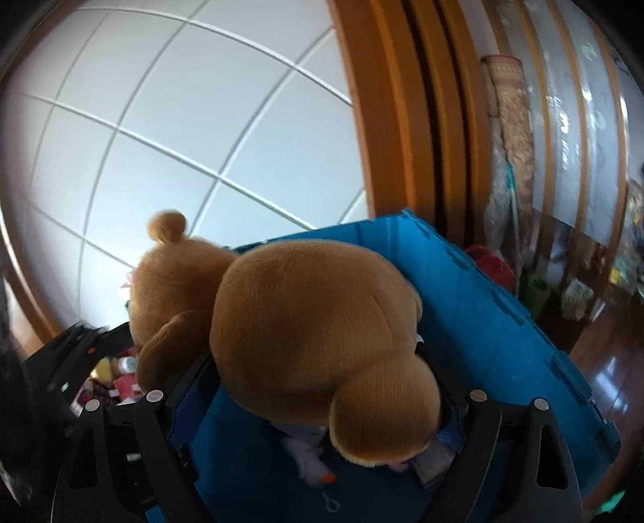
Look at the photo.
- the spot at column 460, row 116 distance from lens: 0.576 m
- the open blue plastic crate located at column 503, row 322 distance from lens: 0.222 m
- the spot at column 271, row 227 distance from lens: 0.792 m
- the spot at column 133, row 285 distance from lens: 0.112 m
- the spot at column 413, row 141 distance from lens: 0.600 m
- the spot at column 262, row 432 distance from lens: 0.359 m
